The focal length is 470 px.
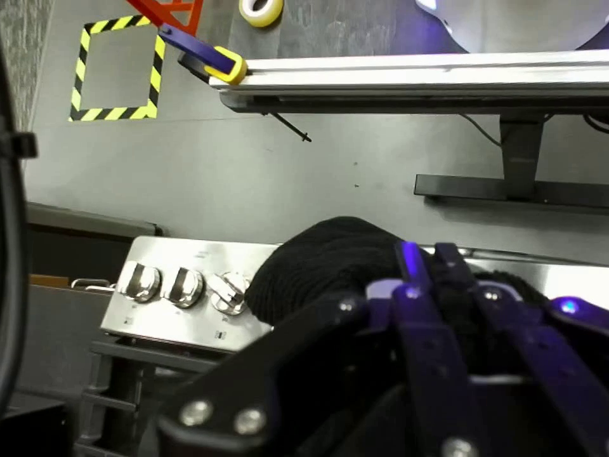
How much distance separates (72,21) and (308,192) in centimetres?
155.0

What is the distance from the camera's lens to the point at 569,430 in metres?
0.072

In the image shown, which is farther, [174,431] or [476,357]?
[476,357]

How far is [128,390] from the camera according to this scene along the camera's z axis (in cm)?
63.1

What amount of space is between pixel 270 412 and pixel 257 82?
40.7 cm

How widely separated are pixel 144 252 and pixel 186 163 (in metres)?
1.287

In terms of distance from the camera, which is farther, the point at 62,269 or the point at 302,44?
the point at 62,269

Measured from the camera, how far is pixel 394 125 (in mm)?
1542

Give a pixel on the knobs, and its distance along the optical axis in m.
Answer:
[229, 294], 0.546 m

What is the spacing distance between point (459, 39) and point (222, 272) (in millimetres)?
381

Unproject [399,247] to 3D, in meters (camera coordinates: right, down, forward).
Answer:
(0.034, 0.007, 0.162)

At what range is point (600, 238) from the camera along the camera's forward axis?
1.230 m

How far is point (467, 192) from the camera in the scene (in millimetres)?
1345

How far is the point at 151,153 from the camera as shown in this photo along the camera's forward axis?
196.9 centimetres

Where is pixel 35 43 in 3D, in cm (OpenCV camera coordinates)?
(-130.3, -90.4, 240.0)

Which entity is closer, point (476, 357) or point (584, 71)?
point (476, 357)

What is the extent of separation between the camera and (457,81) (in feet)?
1.209

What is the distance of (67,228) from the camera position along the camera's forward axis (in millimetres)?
1468
